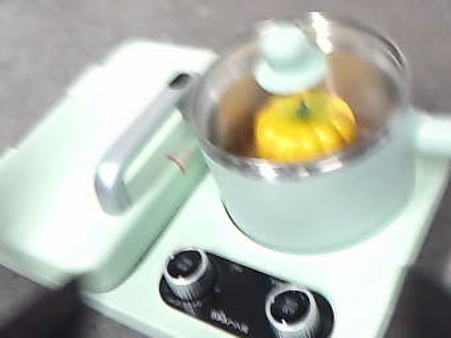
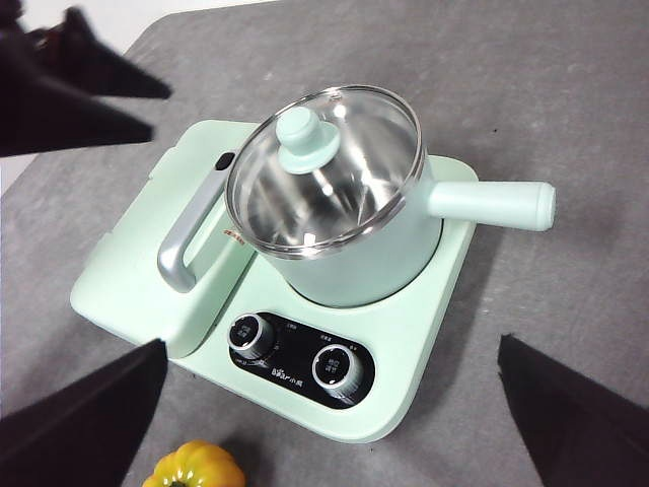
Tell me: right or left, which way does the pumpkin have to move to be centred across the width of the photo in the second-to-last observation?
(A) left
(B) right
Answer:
(A)
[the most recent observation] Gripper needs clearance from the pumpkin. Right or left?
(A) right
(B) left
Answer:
(A)
